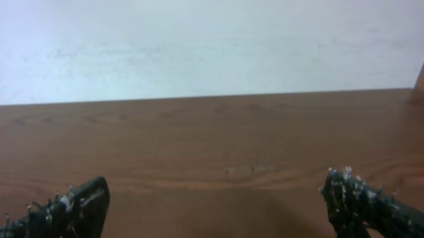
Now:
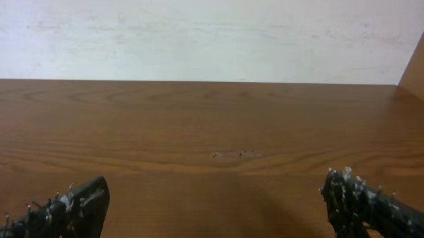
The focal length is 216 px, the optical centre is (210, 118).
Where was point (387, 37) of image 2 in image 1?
[397, 41]
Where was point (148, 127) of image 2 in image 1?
[160, 145]
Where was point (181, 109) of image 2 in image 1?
[192, 125]
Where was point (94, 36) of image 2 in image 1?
[106, 59]
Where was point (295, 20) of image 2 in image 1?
[300, 31]
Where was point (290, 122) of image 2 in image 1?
[302, 133]
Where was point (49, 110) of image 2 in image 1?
[66, 133]
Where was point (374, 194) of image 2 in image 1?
on the gripper
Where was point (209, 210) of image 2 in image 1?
[223, 228]
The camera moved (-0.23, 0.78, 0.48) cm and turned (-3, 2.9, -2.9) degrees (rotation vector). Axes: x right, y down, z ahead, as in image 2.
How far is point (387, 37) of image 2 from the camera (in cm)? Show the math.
Match in image 1: (397, 41)
Lens distortion: small
Without the rotation = (397, 41) rotated by (3, -2.9, 2.9) degrees = (386, 41)
Shift in y = 41 - 37 = 4 px, too small to triangulate
Depth by eye ≈ 55.2 cm
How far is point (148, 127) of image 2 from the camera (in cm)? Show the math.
Match in image 1: (160, 145)
Lens distortion: small
Without the rotation = (160, 145) rotated by (3, -2.9, 2.9) degrees = (148, 131)
Shift in y = 131 - 127 = 4 px, too small to triangulate
Depth by eye ≈ 41.9 cm
